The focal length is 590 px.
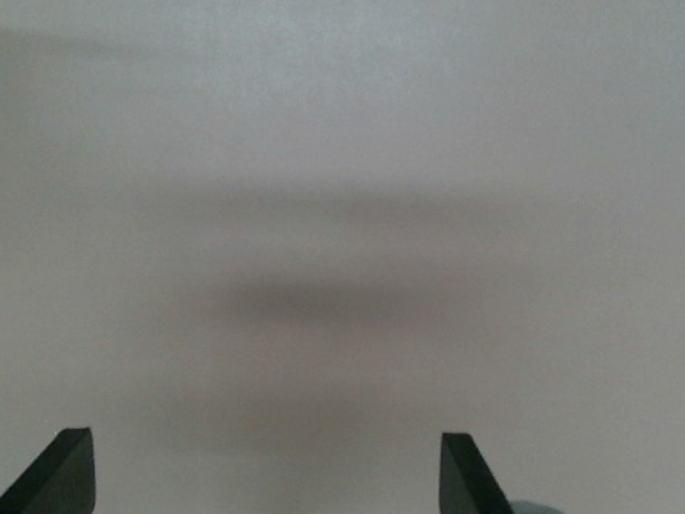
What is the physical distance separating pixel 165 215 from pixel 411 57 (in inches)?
10.29

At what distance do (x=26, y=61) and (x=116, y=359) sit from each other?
0.937 ft

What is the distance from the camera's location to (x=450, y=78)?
515mm

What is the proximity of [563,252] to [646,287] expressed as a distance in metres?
0.090

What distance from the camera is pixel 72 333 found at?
559 mm

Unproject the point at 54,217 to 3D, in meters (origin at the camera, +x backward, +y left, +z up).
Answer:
(-0.528, 0.266, 0.036)

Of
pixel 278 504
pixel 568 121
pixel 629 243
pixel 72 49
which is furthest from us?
pixel 278 504

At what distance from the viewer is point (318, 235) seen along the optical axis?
546 millimetres

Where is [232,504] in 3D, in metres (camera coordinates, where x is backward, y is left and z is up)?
(-0.618, 0.115, -0.257)

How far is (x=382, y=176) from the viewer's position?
535mm

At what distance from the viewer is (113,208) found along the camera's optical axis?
529 millimetres

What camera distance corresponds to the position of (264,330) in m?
0.568

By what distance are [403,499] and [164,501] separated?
249 mm

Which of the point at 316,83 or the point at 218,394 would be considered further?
the point at 218,394

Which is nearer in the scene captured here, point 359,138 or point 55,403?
point 359,138

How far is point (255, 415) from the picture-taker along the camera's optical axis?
0.592 m

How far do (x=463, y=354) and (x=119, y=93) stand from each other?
402 mm

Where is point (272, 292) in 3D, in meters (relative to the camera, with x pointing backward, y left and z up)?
(-0.559, 0.067, -0.033)

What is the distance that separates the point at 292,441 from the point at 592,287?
1.085 ft

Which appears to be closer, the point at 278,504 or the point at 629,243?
the point at 629,243

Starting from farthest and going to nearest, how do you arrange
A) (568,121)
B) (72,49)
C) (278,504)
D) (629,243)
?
(278,504), (629,243), (568,121), (72,49)

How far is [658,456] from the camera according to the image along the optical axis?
0.629m

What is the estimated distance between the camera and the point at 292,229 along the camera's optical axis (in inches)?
21.40
